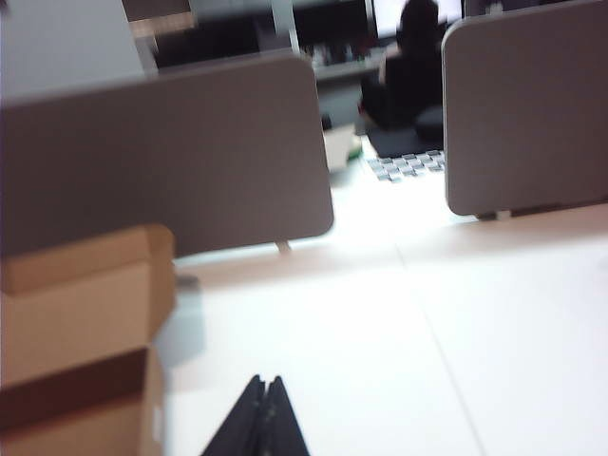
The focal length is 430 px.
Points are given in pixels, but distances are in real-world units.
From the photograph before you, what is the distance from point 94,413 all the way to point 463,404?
0.413m

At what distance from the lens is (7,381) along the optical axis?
19.22 inches

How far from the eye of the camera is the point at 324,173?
72.4cm

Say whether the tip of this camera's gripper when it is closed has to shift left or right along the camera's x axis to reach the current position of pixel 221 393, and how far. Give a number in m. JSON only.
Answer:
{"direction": "left", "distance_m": 0.093}

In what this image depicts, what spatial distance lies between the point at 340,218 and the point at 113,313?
0.474m

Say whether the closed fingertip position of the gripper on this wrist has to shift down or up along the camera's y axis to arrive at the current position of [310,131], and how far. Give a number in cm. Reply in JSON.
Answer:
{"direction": "up", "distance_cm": 18.9}

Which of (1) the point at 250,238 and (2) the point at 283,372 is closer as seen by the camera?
(2) the point at 283,372

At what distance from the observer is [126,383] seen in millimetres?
518

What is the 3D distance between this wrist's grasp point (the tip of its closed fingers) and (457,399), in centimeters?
41.9

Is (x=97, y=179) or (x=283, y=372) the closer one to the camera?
(x=283, y=372)

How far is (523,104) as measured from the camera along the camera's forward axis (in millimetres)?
686

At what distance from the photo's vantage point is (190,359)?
1.863ft

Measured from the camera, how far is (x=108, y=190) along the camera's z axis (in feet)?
2.381

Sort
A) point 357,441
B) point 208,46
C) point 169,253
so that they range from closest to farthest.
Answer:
point 357,441 → point 169,253 → point 208,46

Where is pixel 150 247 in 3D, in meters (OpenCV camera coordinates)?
(-0.247, 0.032, 0.674)

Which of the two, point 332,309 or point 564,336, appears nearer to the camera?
point 564,336

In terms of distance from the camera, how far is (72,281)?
2.098ft

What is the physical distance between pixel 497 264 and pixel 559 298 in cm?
10.6

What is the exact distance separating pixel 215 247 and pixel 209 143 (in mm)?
194

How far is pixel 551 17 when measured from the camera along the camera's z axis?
0.626 meters

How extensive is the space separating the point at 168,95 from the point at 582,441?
2.179 ft

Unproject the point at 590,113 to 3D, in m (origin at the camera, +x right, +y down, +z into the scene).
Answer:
(0.449, -0.181, 0.692)

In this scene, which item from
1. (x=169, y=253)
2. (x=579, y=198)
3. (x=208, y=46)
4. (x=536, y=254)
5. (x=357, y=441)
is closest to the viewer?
(x=357, y=441)

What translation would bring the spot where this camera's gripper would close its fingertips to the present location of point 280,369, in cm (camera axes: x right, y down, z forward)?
(-2.6, 13.7, 43.3)

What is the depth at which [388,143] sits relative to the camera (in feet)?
4.228

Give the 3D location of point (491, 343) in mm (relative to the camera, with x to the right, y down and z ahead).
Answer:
(218, 140, 519)

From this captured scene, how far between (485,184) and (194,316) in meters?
0.532
